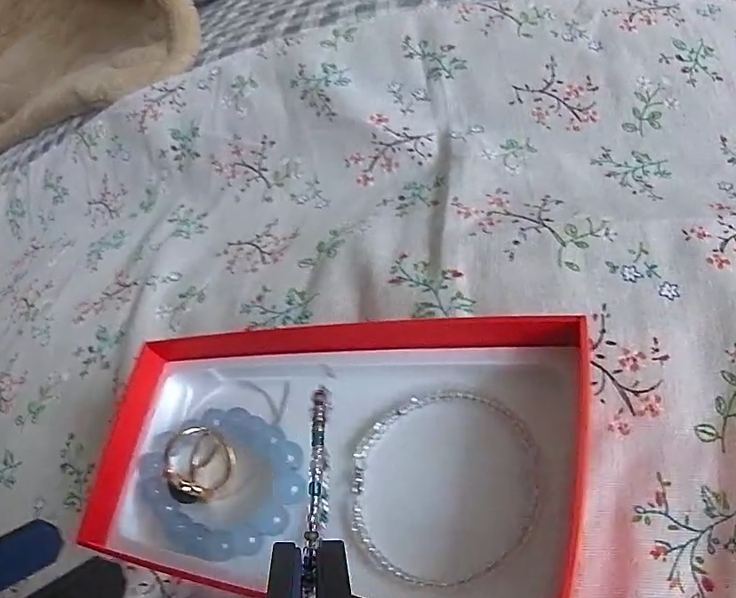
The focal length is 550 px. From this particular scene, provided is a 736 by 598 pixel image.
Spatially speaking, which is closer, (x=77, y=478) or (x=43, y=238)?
(x=77, y=478)

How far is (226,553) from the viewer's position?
0.543 feet

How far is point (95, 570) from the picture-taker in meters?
0.14

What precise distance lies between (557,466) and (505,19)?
12.36 inches

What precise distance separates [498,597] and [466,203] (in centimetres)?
20.2

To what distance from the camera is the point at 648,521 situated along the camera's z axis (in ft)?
0.53

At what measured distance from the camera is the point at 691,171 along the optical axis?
0.865 ft

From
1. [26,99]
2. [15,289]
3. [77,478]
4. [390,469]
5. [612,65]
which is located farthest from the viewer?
[26,99]

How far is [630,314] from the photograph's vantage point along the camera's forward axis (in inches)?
8.18

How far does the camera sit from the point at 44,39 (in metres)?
0.66

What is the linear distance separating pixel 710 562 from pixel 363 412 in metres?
0.14

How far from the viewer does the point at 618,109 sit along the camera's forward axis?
30.0 centimetres

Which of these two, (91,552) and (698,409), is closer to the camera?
(698,409)

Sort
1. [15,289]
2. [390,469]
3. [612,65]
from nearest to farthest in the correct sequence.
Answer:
[390,469] < [612,65] < [15,289]

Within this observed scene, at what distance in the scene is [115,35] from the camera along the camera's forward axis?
1.894ft

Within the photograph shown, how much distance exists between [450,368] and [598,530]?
0.253 ft

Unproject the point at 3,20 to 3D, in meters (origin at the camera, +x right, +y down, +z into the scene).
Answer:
(-0.570, -0.509, 0.679)

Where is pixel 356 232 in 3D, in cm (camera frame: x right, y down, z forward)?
(-0.6, -3.7, 30.1)

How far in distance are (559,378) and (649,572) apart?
0.07m

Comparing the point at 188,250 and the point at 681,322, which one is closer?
the point at 681,322

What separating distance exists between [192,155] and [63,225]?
0.574 feet

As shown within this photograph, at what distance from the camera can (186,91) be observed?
0.42 metres

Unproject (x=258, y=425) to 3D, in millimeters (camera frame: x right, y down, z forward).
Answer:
(-40, 46, 194)
